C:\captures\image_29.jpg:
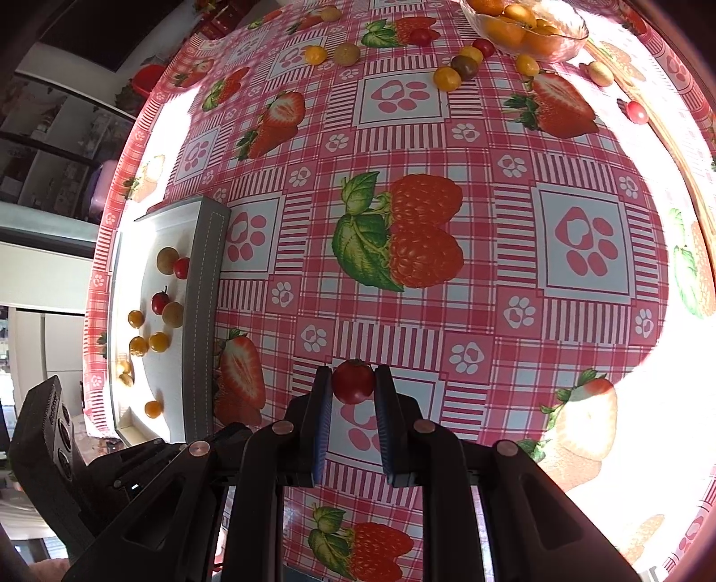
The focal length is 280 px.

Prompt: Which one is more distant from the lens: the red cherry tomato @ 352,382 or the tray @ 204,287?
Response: The tray.

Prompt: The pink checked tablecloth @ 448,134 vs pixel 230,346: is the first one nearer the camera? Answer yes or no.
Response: Yes.

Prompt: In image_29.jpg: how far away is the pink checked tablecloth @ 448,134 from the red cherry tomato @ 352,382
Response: About 6.8 inches.

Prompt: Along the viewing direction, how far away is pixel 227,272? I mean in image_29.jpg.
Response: About 8.7 inches.

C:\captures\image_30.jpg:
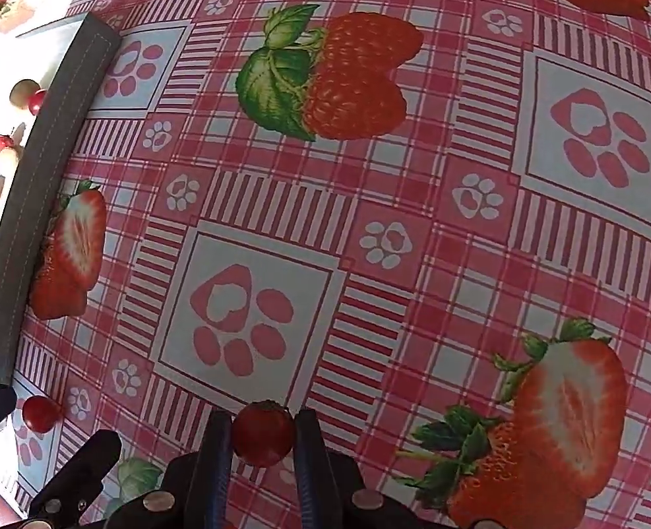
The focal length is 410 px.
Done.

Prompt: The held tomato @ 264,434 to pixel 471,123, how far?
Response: About 5.5 inches.

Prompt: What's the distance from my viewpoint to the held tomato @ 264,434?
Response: About 4.4 inches.

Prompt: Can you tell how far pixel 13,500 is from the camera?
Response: About 7.1 inches.

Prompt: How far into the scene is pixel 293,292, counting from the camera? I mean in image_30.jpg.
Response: About 6.3 inches.

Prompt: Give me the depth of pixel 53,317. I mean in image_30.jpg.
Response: About 7.7 inches.

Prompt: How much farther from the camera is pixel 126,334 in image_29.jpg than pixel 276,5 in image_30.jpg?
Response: 3.9 inches.

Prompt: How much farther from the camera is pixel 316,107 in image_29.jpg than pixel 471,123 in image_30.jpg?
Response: 2.0 inches.

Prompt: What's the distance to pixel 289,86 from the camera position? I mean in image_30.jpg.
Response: About 7.0 inches.

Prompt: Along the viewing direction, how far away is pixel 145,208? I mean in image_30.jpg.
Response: About 7.4 inches.

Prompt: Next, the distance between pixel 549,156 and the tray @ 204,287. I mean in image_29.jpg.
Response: About 11.0 inches.

